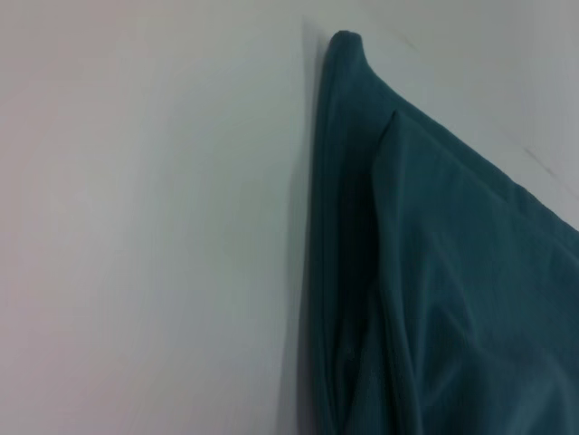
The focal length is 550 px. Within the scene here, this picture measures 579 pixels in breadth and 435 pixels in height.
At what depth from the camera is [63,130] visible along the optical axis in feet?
0.547

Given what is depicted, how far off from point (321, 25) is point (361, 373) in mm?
174

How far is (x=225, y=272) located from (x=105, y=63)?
8.0 cm

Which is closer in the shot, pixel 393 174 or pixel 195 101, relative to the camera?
pixel 195 101

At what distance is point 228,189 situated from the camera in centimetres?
20.2

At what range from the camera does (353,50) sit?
28.7 cm

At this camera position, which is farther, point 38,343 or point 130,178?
point 130,178

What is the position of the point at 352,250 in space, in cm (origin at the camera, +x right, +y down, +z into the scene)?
(3.0, 1.3, 23.7)

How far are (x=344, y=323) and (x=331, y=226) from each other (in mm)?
41

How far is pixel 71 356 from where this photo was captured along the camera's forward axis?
0.146 meters

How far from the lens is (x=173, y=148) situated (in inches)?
7.56

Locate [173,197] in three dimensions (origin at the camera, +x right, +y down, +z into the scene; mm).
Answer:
(-37, -8, 185)

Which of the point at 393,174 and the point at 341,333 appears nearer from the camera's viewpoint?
the point at 341,333

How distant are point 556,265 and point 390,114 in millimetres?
168

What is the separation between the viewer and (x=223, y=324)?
181mm

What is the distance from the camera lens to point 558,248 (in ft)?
1.236

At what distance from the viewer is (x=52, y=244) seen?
152mm

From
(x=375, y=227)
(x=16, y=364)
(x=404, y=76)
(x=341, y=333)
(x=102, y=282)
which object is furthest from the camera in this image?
(x=404, y=76)

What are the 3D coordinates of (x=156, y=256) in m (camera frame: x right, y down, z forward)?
(-0.040, 0.011, 0.173)

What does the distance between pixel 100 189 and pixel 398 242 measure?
0.144 metres

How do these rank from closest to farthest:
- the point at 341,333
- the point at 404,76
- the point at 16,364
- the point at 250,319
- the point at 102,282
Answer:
the point at 16,364, the point at 102,282, the point at 250,319, the point at 341,333, the point at 404,76

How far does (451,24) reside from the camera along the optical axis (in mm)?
400

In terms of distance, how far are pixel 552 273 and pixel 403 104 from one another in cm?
15.6
